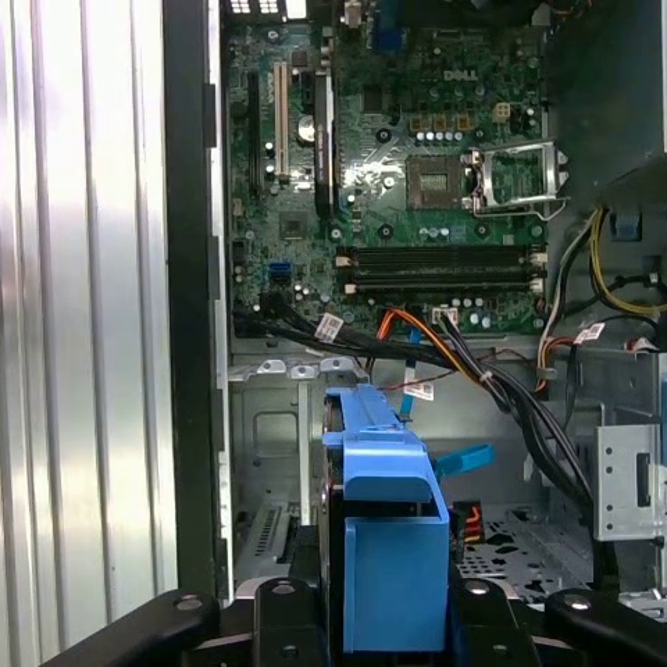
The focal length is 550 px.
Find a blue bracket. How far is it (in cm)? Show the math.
Position in the image: (395, 555)
Edge pixels: (344, 523), (448, 513)
Apparent size = √((448 - 344)² + (523 - 513)²) = 104 px
Physical size ≈ 2.1 cm
Distance = focal length × physical size / apparent size = 550 × 2.1 / 104 = 11.1 cm
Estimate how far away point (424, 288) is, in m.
0.420
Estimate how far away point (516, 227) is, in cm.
42.9
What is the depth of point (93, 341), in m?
0.444
